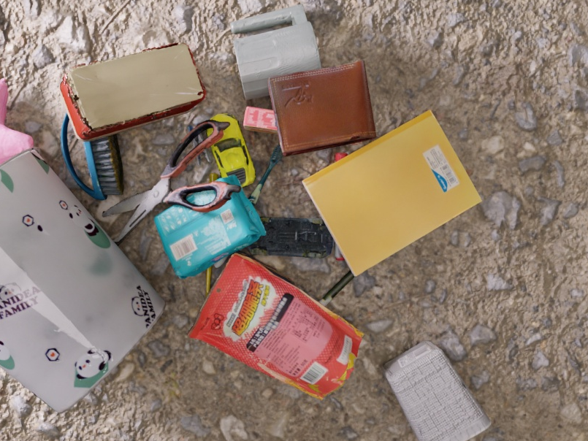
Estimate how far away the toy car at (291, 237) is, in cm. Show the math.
Opposite edges: (249, 247), (332, 251)
Actual span parallel to the image plane ~ 11.2 cm
Span in pixels = sqrt((332 - 249)**2 + (251 - 247)**2) = 83 px
Focal length ~ 670 px
Depth = focal length * actual span / span in pixels = 670 * 11.2 / 83 = 90.4 cm
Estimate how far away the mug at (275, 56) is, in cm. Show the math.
Opposite edges: (236, 61), (317, 40)
Actual span parallel to the image plane ~ 11.0 cm
Span in pixels = sqrt((317 - 236)**2 + (61 - 40)**2) = 84 px
Depth = focal length * actual span / span in pixels = 670 * 11.0 / 84 = 87.7 cm
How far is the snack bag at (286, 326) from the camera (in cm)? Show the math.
Opposite edges: (209, 291), (355, 364)
Actual span parallel to the image plane ~ 21.0 cm
Span in pixels = sqrt((355 - 209)**2 + (364 - 291)**2) = 163 px
Depth = focal length * actual span / span in pixels = 670 * 21.0 / 163 = 86.3 cm
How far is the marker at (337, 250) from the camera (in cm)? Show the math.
Opposite edges: (341, 151), (337, 261)
Actual span parallel to the image plane ~ 14.8 cm
Span in pixels = sqrt((341 - 337)**2 + (261 - 151)**2) = 110 px
Depth = focal length * actual span / span in pixels = 670 * 14.8 / 110 = 90.1 cm
